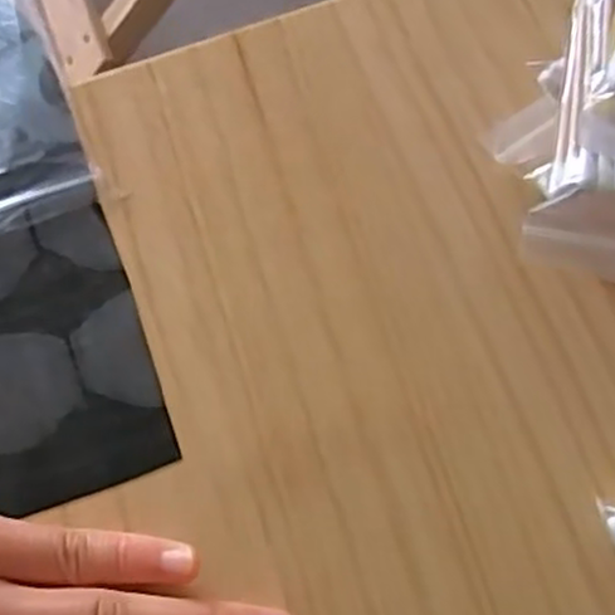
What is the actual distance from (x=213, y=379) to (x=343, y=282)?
5.0cm

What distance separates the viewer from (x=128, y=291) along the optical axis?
272 mm

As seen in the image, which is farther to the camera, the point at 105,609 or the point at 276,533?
the point at 276,533

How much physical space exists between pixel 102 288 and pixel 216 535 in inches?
3.21

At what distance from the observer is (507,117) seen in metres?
0.287

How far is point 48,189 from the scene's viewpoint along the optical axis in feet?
0.905

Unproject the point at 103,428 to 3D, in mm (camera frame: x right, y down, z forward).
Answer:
(-60, 35, 260)

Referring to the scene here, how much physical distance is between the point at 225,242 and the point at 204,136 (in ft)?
0.120

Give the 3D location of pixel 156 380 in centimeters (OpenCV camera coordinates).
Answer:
(-4.5, 2.2, 26.5)

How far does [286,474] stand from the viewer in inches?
10.06

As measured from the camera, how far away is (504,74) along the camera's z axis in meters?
0.292

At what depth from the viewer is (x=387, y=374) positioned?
265 millimetres

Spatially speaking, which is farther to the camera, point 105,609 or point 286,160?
point 286,160

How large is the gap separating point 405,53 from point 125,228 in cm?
11.0

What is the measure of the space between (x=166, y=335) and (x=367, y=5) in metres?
0.131

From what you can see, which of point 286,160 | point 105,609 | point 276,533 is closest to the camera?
point 105,609

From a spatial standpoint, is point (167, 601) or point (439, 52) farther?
point (439, 52)

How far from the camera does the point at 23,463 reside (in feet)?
0.841

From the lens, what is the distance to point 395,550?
0.823 feet

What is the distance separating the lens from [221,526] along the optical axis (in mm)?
252

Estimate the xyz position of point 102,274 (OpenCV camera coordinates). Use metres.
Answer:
(-0.063, -0.010, 0.272)

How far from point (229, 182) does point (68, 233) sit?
53 millimetres

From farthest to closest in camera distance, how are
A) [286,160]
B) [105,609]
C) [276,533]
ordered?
1. [286,160]
2. [276,533]
3. [105,609]
